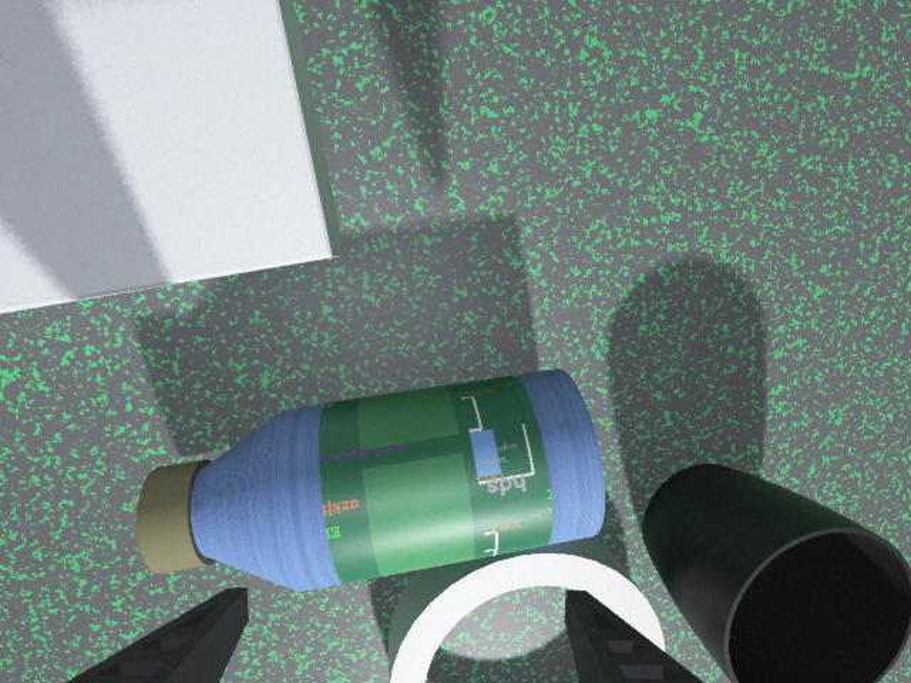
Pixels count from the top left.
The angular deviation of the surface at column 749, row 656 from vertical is 4 degrees.
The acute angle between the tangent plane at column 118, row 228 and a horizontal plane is 0 degrees.
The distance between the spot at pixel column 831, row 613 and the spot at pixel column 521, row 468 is 0.131 meters.
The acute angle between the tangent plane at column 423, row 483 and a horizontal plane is 20 degrees.
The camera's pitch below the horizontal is 77 degrees.
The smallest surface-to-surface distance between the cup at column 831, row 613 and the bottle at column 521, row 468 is 0.036 meters.
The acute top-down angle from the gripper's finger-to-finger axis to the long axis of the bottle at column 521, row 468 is 7 degrees.
